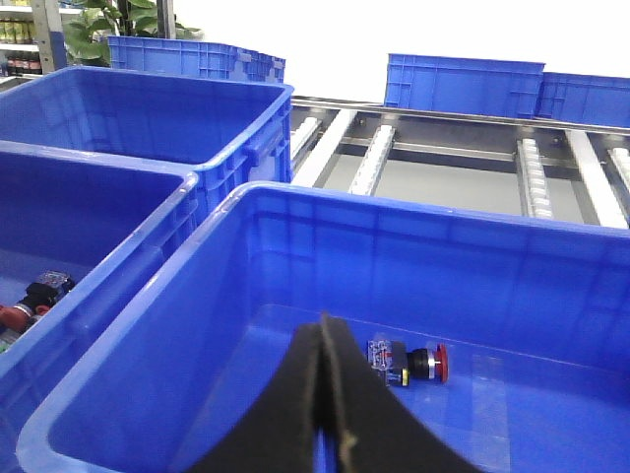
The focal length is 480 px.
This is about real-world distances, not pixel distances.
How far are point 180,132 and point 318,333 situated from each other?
83.2cm

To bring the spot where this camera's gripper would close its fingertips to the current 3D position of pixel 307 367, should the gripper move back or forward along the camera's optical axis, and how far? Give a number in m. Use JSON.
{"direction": "back", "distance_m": 0.026}

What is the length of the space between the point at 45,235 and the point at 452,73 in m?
1.167

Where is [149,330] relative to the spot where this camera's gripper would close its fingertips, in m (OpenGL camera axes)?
(-0.120, -0.044, -0.233)

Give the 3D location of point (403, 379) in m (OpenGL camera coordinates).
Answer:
(0.088, -0.150, -0.472)

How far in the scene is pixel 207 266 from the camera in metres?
0.428

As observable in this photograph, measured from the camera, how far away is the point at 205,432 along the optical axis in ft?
1.449

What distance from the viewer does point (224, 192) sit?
58.5cm

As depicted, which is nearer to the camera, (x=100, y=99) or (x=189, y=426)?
(x=189, y=426)

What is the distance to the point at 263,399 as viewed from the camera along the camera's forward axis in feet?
0.265

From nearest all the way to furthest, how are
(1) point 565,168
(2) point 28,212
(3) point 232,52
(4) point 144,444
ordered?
(4) point 144,444, (2) point 28,212, (1) point 565,168, (3) point 232,52

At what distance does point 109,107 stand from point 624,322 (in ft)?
2.797

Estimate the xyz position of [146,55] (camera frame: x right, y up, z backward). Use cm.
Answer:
(-55.7, 56.8, -164.0)

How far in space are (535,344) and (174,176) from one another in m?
0.416

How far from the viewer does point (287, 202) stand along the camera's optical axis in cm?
49.8

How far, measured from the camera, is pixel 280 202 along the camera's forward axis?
501 millimetres

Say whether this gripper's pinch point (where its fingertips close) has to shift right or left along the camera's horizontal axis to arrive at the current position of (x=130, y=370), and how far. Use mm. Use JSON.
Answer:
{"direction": "left", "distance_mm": 127}

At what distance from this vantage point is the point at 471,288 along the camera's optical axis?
0.487 meters

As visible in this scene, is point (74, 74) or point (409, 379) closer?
point (409, 379)

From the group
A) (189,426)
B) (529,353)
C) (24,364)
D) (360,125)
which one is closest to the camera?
(24,364)

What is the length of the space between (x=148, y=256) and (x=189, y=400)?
0.132m

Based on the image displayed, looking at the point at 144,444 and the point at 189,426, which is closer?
the point at 144,444

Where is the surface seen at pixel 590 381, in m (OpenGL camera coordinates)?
(0.275, -0.155, -0.484)

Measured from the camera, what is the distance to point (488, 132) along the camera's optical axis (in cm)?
107.0

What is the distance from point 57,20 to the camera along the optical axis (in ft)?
4.915

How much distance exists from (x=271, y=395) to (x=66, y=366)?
329 mm

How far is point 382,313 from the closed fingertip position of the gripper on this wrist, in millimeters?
434
